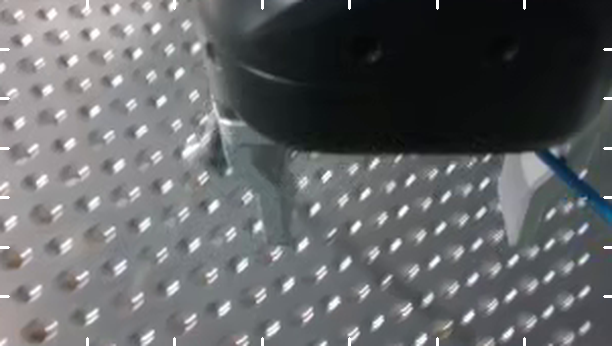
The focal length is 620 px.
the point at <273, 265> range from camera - 25 cm.
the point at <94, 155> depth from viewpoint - 25 cm.
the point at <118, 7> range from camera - 30 cm.
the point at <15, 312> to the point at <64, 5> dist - 15 cm.
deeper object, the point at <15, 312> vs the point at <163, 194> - The point at <163, 194>.
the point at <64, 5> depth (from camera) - 29 cm.
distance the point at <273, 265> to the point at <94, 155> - 8 cm.
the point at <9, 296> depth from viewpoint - 21 cm.
